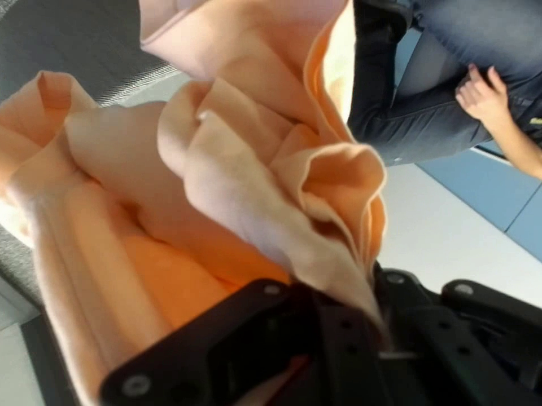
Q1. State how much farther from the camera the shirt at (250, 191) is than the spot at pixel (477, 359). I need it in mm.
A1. 48

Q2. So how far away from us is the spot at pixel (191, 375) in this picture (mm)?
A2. 88

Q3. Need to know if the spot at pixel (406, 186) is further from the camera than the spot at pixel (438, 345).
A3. yes

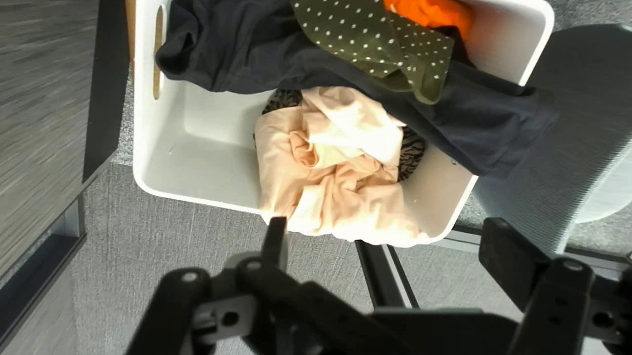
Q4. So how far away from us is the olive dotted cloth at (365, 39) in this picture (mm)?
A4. 334

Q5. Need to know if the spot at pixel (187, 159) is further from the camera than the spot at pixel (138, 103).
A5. yes

